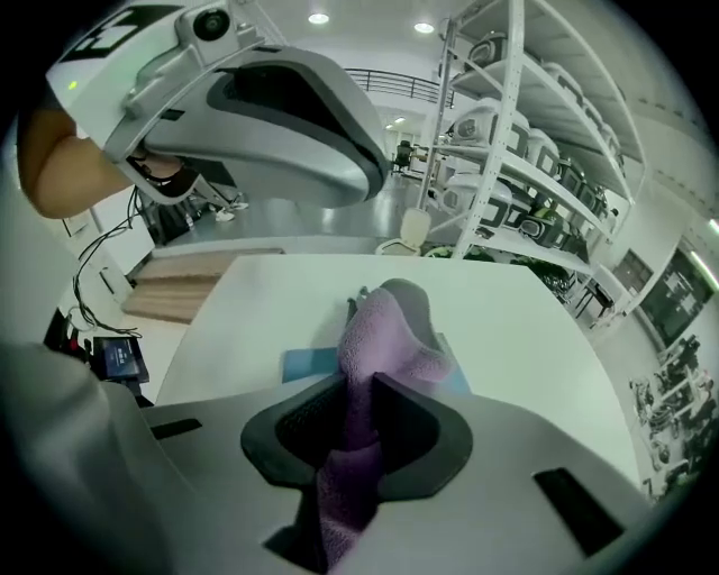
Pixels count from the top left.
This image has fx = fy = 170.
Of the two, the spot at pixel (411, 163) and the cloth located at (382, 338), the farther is the spot at pixel (411, 163).
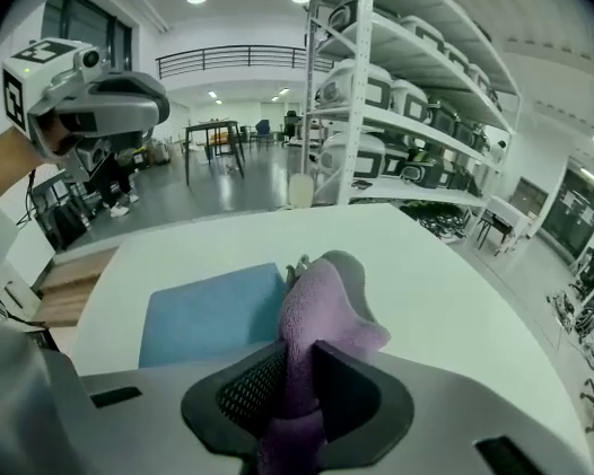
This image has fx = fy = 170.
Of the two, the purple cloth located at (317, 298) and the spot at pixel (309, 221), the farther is the spot at pixel (309, 221).
